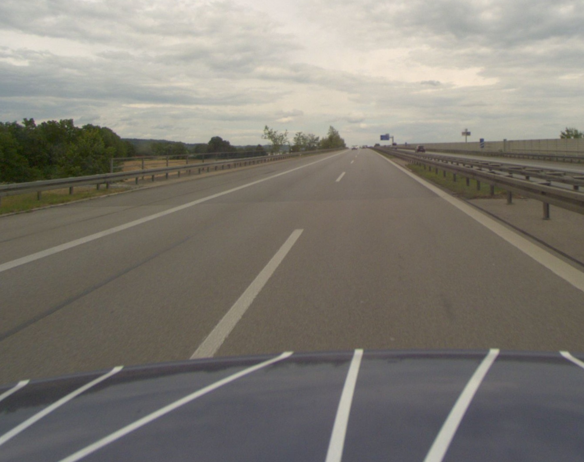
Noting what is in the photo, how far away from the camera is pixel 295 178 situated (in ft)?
68.5

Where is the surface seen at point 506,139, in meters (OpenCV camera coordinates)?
(29.44, -11.98, 49.61)

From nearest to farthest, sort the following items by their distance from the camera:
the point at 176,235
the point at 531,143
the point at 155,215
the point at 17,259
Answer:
the point at 17,259 < the point at 176,235 < the point at 155,215 < the point at 531,143

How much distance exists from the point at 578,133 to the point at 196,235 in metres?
47.1

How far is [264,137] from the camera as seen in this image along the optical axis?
218 feet

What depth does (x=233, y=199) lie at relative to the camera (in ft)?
44.0

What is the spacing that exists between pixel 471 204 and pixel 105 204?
11.2 metres

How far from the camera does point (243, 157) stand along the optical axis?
35.8 meters

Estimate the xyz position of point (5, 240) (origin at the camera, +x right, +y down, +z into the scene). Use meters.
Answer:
(-5.40, 0.07, 9.04)

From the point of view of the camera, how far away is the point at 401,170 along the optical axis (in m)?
23.8

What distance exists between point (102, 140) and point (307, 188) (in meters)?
17.2

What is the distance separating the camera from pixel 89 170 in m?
25.7

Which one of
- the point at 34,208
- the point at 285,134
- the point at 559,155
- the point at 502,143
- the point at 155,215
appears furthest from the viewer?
the point at 285,134

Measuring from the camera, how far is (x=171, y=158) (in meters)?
23.2

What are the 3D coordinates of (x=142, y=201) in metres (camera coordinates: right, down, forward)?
(-4.72, -1.06, 14.16)

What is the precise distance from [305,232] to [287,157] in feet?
143

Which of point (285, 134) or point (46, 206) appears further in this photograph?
point (285, 134)

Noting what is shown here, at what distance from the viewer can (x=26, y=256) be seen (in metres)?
7.60

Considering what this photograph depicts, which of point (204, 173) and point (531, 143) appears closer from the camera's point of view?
point (204, 173)

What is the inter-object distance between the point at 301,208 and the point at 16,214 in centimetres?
742

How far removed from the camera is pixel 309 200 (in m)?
12.3

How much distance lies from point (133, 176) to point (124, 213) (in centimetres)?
624

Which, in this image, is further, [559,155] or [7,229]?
[559,155]
